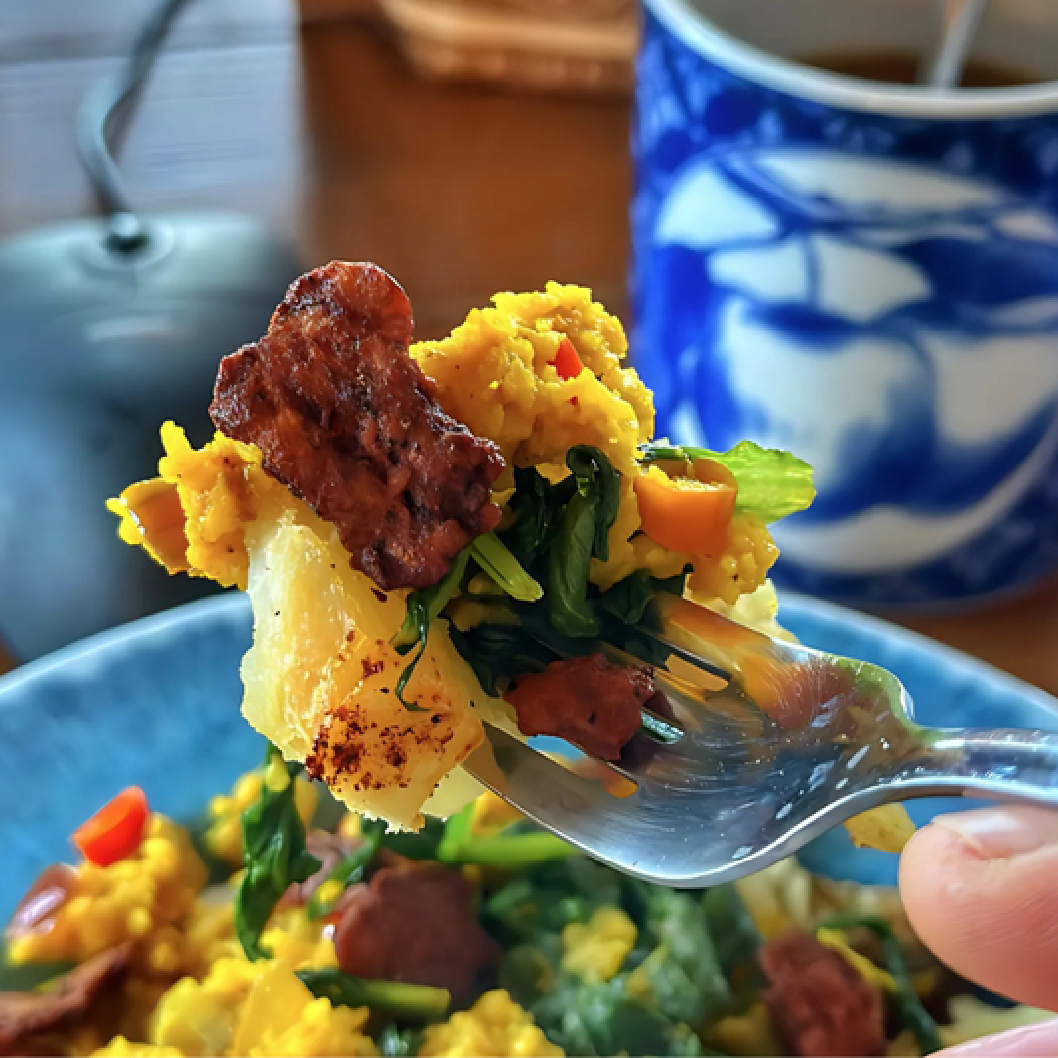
Which one is farther, camera-wise: the green leafy greens at pixel (x=270, y=856) or the fork tine at pixel (x=546, y=789)?
Answer:
I'd go with the green leafy greens.
How about the green leafy greens at pixel (x=270, y=856), does it exceed 0.02 m across?
Answer:
no
I'd like the distance from the camera to the crispy bacon bit at pixel (x=362, y=425). I need it in m. No need to be exact.
Answer:
Maybe 0.17 m.
